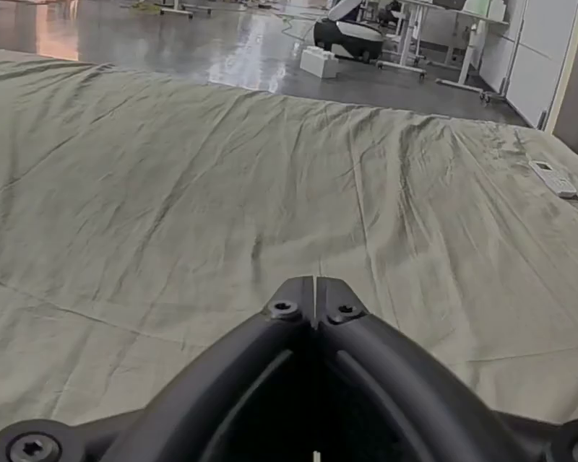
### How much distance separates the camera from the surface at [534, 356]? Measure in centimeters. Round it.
37 centimeters

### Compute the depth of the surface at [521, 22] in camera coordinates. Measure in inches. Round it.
108 inches

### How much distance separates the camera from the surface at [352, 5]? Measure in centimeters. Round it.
350 centimeters

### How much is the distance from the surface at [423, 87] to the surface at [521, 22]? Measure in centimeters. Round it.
105 centimeters

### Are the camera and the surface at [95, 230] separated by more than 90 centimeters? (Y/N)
N

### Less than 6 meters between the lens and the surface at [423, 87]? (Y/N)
Y

